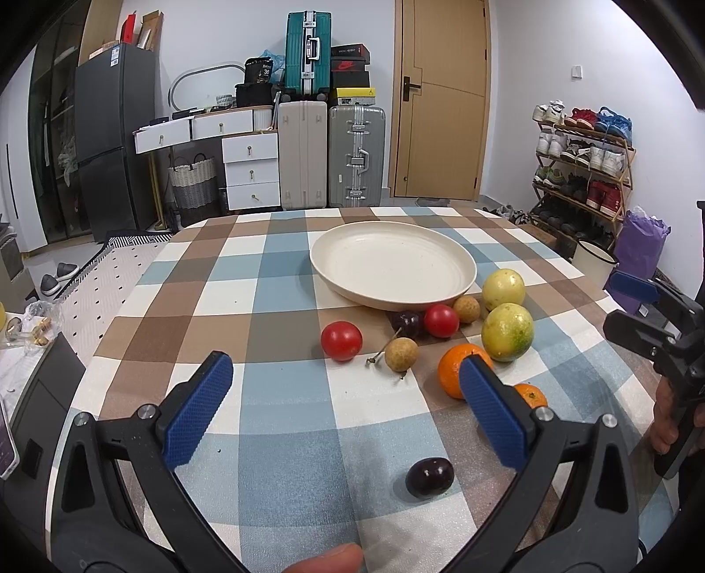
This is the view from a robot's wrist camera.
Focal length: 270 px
Out of the large white plate and the red tomato at (341, 339), closest to the camera is the red tomato.
The image puts the shoe rack at a depth of fifty-four inches.
